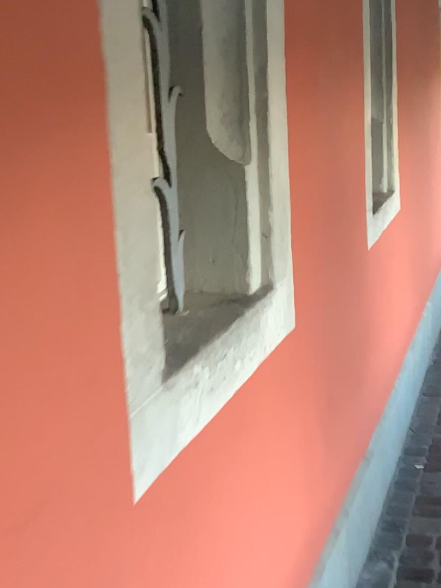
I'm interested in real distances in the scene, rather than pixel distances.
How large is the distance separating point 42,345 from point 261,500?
3.03 ft

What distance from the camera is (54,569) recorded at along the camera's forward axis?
89cm

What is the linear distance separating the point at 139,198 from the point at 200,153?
62cm

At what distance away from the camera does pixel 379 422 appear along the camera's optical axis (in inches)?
120

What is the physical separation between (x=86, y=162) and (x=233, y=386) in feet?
2.30

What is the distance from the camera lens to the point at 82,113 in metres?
0.93

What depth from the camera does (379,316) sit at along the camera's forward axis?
10.1 feet

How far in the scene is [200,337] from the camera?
1436 millimetres

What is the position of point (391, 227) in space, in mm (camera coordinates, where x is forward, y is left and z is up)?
(3421, -679, 264)

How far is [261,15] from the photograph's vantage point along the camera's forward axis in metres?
1.62

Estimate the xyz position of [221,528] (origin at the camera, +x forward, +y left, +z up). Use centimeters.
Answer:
(146, 0, -40)

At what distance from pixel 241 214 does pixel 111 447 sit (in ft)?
2.43

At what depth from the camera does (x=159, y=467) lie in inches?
47.1

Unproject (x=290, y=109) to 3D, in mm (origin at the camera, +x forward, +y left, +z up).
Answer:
(1845, -149, 393)

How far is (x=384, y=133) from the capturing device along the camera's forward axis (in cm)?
337

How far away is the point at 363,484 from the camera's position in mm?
2735
